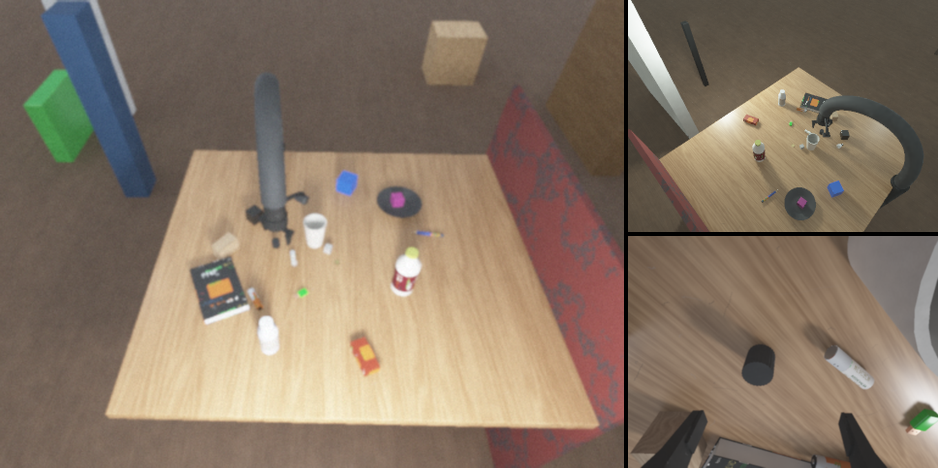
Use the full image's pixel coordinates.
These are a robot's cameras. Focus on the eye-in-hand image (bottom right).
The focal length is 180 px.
1. fingertips—the battery at (849, 367) distance? No need to be exact.
approximately 73 millimetres
2. fingertips—the cap distance? No need to be exact.
approximately 37 millimetres
3. fingertips—the plug distance? No need to be exact.
approximately 176 millimetres
